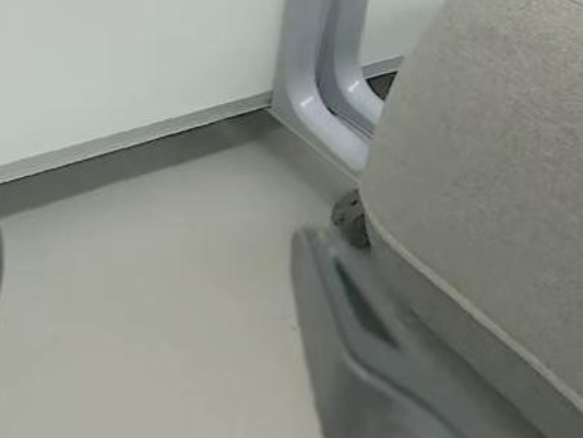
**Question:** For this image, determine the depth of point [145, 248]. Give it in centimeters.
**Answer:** Maybe 69.9 centimeters.

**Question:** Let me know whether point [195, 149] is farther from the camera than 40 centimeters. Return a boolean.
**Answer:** True

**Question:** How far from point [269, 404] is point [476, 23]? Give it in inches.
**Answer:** Just about 12.6 inches.

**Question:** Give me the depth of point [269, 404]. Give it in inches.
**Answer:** Around 23.4 inches.

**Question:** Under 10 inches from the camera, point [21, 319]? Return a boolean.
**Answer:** False

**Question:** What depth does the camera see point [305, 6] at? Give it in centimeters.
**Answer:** I'd estimate 75.0 centimeters.

